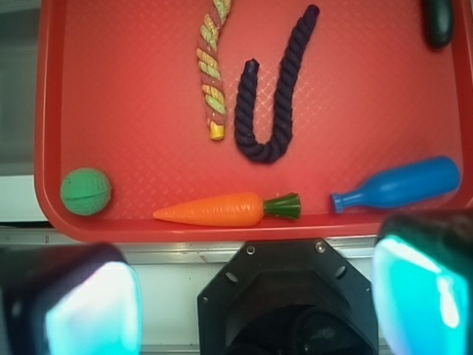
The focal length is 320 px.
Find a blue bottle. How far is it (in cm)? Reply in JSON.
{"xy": [397, 185], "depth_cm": 27.0}
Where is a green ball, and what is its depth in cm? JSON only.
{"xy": [86, 193], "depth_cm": 27.3}
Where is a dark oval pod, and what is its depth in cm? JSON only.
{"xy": [436, 12], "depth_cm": 29.7}
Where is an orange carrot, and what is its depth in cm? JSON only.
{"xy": [213, 209], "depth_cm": 27.7}
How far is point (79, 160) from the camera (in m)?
0.295
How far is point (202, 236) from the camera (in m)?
0.279
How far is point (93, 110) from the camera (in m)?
0.299
